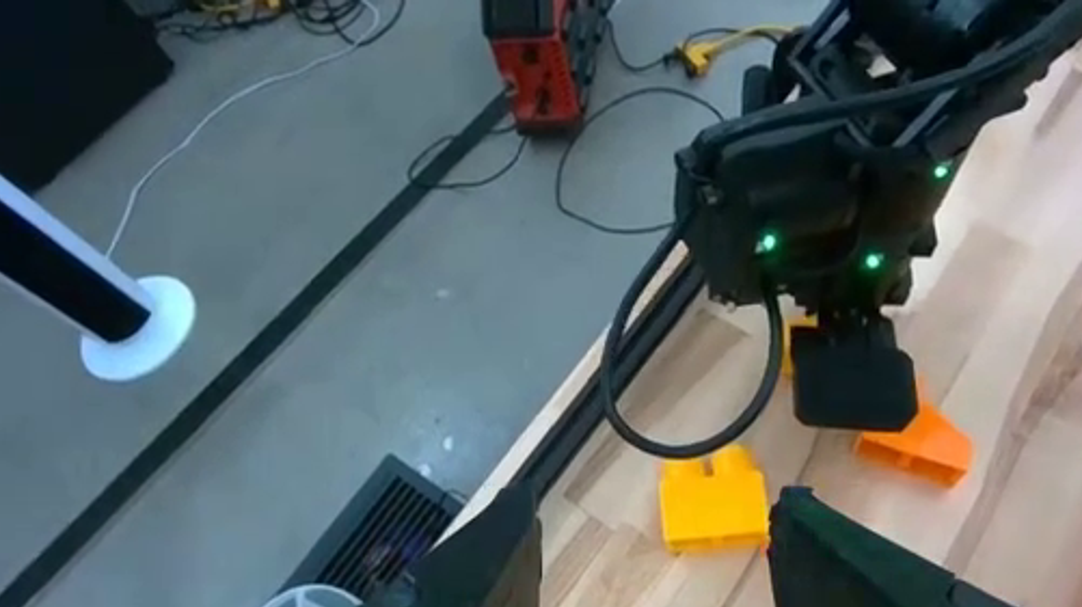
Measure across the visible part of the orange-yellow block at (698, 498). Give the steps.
Physical size ~ 6.2 cm
Edges: (662, 501), (765, 495)
Size in the image = sqrt((765 - 662)**2 + (501 - 495)**2) = 103 px
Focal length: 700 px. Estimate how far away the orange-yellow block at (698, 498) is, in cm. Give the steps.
Distance = focal length * physical size / size in the image = 700 * 6.2 / 103 = 42.1 cm
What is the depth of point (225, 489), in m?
1.501
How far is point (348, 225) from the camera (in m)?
1.784
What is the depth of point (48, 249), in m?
1.468
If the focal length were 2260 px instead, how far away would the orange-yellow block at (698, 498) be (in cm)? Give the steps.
Distance = focal length * physical size / size in the image = 2260 * 6.2 / 103 = 136.0 cm
